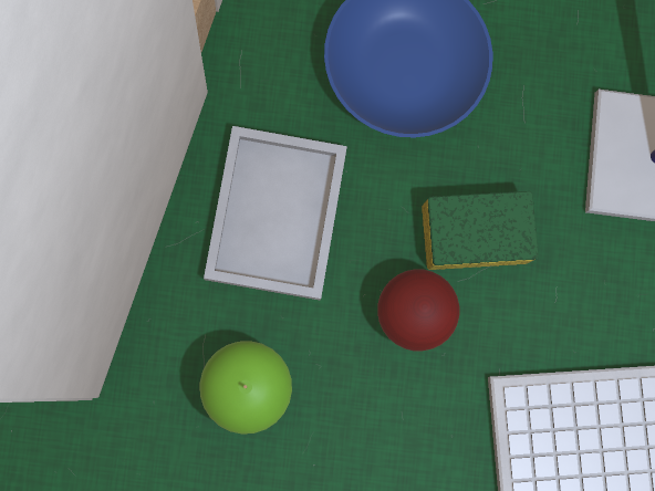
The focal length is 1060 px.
the tray located at 276,212 / the spot at pixel 539,196 distance: 22.5cm.
real distance the bowl located at 408,55 to the ball located at 418,310: 23.3cm.
depth reading for the ball located at 418,310: 82.5cm.
the bowl located at 408,55 depth value: 91.7cm.
